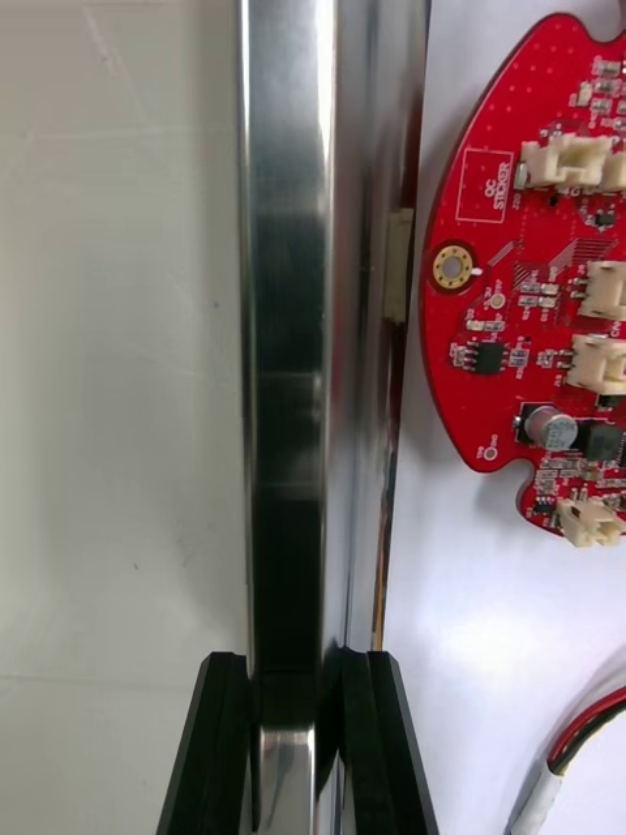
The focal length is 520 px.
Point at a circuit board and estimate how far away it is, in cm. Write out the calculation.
Pixel: (543, 299)
Endpoints: (522, 39), (522, 514)
Size in the image = 514 − 39 = 475 px
Real size ≈ 7.0 cm
Depth = focal length × real size / size in the image = 520 × 7.0 / 475 = 7.7 cm
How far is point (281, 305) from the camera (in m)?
0.063
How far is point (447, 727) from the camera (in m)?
0.116
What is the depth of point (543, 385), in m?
0.080
